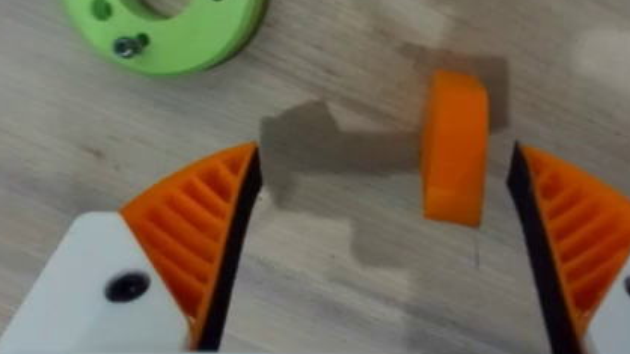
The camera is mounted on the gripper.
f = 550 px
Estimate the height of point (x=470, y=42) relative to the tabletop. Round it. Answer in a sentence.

It's 0 cm up.

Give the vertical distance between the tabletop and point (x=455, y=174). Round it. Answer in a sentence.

Its height is 9 cm.

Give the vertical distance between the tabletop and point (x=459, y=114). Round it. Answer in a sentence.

It's 6 cm up.

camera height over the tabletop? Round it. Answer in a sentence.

The camera is at 27 cm.

